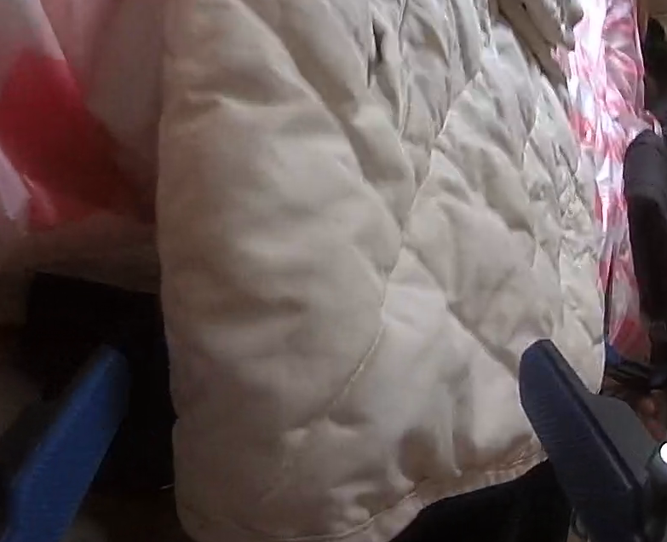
point <38, 452>/point <650, 240> closer to camera: point <38, 452>
d(point <661, 196>, point <16, 511>): 102.3 cm
distance point <658, 81> to point <650, 240>: 82.8 cm
point <38, 452> to point <49, 450> straight line: 0.2 cm
